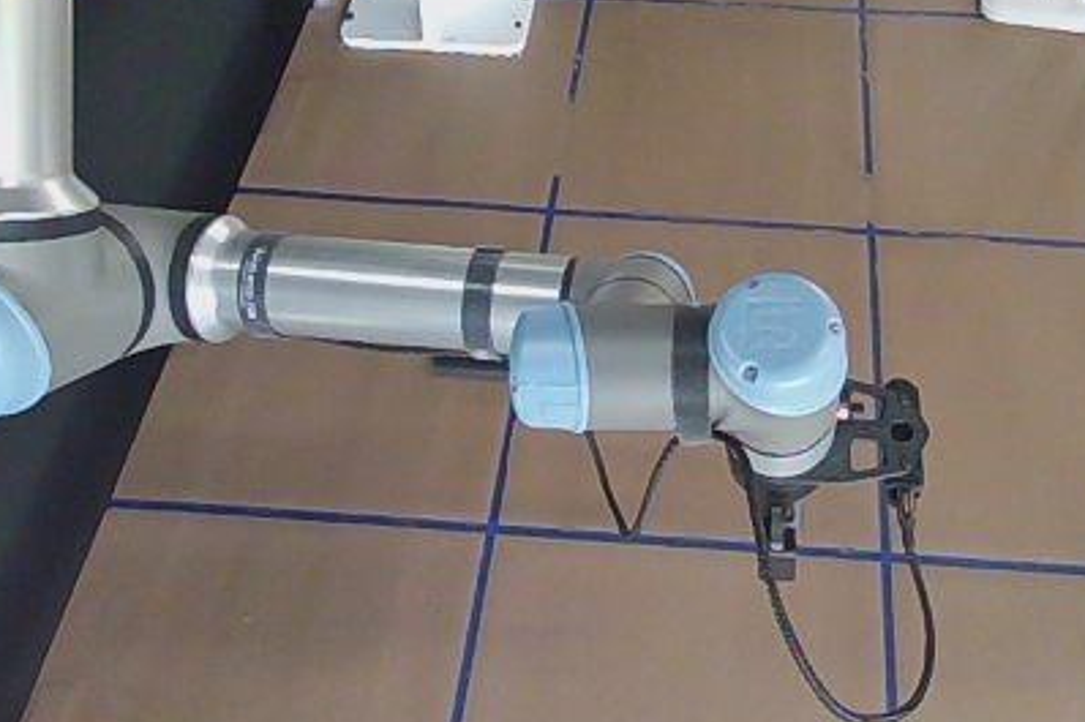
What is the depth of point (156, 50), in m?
1.238
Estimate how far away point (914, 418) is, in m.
0.678
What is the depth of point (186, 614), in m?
0.978
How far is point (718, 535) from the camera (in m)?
1.015
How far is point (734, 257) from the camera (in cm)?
122.1
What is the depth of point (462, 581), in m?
0.993
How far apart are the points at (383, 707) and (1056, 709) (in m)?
0.620
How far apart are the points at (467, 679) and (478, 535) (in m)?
0.137
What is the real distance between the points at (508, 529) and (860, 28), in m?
0.853
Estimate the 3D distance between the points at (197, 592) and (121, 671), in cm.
8.9
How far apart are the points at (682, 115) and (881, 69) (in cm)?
28.9
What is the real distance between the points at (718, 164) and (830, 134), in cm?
15.8
